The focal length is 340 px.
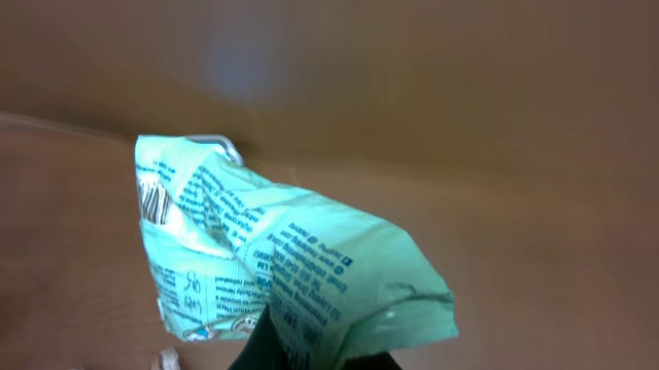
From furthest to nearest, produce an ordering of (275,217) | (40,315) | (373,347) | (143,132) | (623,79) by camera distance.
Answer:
(143,132) → (40,315) → (623,79) → (275,217) → (373,347)

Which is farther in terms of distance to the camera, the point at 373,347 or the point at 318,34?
the point at 318,34

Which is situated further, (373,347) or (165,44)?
(165,44)

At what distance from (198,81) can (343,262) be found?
451 mm

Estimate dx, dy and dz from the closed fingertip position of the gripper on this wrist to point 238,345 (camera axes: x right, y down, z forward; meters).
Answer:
(-0.115, 0.177, 0.339)

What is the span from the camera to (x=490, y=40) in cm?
34.7

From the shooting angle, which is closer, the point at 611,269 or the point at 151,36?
the point at 151,36

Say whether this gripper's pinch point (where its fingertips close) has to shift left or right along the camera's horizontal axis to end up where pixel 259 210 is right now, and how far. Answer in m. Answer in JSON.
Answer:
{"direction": "left", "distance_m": 0.018}

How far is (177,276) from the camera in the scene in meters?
0.11

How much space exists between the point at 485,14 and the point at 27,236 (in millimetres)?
686

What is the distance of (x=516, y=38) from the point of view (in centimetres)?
34.2

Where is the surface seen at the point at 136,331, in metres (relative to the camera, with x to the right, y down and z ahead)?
(-0.253, 0.197, 0.440)

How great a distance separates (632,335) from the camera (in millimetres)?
438

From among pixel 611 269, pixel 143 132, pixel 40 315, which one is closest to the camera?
pixel 40 315

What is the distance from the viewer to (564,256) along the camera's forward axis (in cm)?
49.1

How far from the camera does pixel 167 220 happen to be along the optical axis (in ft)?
0.35

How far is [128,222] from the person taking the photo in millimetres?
519

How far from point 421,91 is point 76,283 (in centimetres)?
54.4

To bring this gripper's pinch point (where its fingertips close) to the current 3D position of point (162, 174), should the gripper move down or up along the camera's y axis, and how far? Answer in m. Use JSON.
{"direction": "up", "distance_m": 0.038}

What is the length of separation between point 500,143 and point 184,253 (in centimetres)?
48.4

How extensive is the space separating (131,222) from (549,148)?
637 millimetres

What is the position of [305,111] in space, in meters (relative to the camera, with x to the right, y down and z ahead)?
(-0.030, -0.103, 0.478)

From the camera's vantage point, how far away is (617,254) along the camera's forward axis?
49.3cm

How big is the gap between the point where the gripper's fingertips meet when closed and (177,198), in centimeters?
5.7

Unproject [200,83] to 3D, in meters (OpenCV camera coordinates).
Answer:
(-0.174, -0.138, 0.459)

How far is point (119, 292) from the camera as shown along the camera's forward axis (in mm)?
466

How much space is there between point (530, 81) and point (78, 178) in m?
0.69
